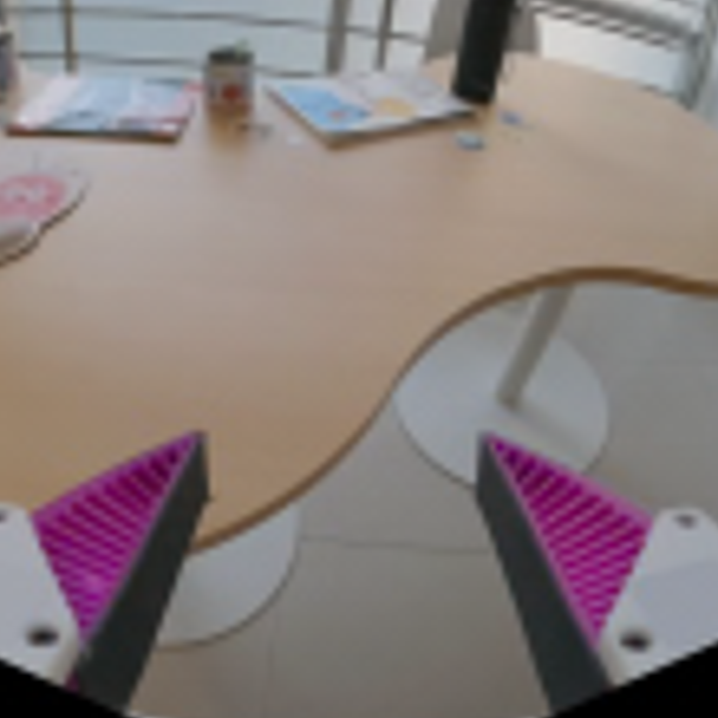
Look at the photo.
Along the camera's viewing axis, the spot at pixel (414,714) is 91.8 cm out.
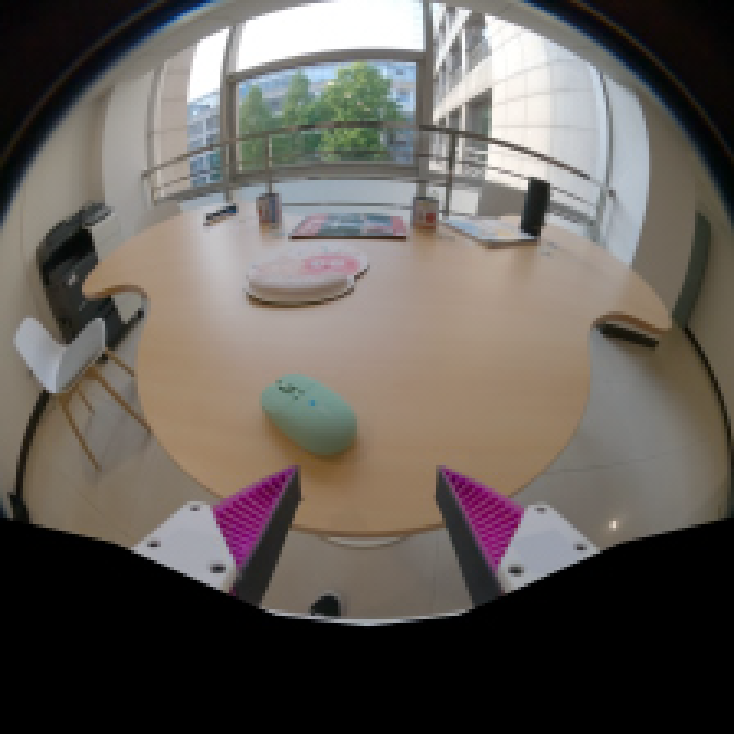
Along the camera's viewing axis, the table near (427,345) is 34.6 cm out.
